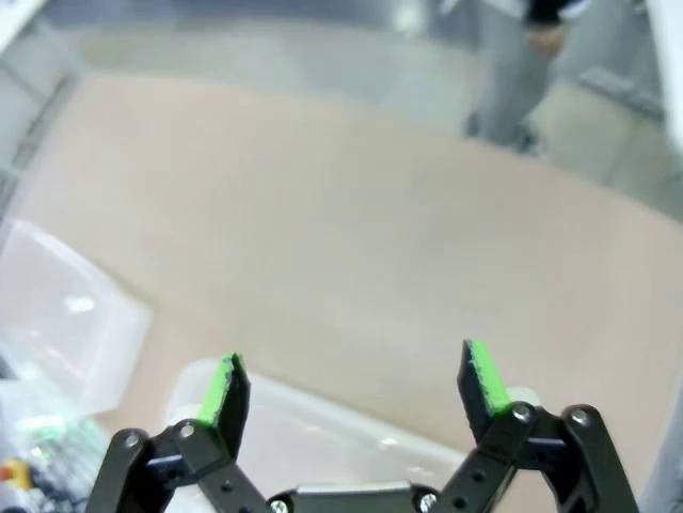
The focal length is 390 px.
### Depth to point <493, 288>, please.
Estimated at 42.8 centimetres.

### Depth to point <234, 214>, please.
Estimated at 51.4 centimetres.

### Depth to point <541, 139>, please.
Estimated at 133.8 centimetres.

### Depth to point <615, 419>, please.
Estimated at 35.2 centimetres.

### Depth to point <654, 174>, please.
Estimated at 122.0 centimetres.

